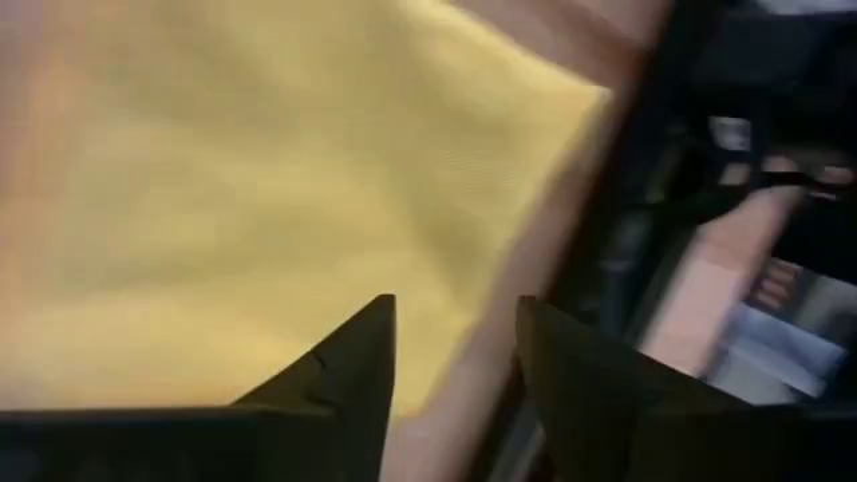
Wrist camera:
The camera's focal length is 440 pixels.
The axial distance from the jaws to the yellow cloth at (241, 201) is 5.1 centimeters.
